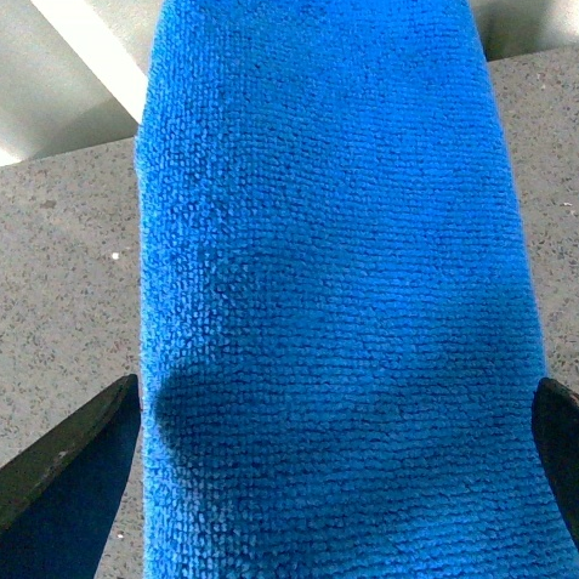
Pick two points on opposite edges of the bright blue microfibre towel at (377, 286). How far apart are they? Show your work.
True span: about 9.8 cm
Edges: (141, 291), (531, 284)
Span in pixels = sqrt((531 - 141)^2 + (291 - 284)^2) = 390 px
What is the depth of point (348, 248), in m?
0.116
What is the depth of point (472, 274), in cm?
12.2
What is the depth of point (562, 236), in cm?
25.7
